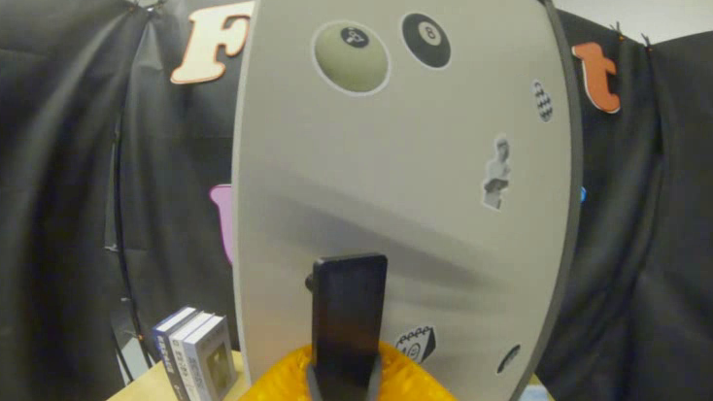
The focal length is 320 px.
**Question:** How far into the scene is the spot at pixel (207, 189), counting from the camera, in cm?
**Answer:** Looks like 64.9 centimeters.

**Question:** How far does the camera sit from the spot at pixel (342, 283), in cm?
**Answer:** Its depth is about 11.2 centimeters.

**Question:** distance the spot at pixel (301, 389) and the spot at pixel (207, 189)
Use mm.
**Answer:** ~648 millimeters

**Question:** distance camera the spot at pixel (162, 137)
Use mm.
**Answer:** I'd estimate 645 millimeters.

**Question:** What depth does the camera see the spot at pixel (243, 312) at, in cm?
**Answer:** I'd estimate 10.9 centimeters.

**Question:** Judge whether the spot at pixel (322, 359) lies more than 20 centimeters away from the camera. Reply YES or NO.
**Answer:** NO.

